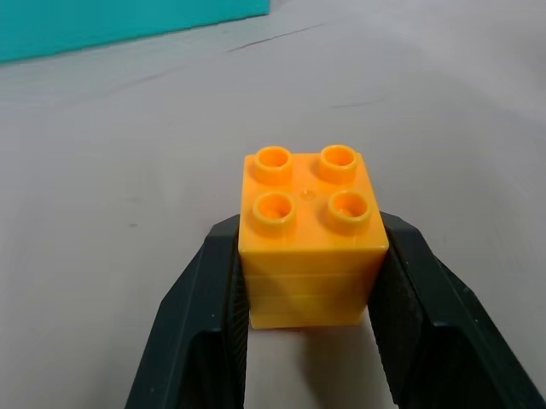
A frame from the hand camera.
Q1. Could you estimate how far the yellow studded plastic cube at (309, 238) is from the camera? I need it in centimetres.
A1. Around 7.3 cm.

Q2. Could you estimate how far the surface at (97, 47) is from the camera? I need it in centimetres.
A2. Around 26.2 cm.

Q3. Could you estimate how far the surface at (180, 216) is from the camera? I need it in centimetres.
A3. Around 13.2 cm.

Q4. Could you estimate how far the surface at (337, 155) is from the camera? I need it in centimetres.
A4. Around 8.8 cm.

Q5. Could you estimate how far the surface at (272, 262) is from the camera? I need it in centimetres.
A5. Around 7.4 cm.

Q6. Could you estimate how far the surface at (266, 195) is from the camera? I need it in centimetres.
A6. Around 7.6 cm.

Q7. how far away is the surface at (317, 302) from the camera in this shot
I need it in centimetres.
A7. Looks like 8.7 cm.

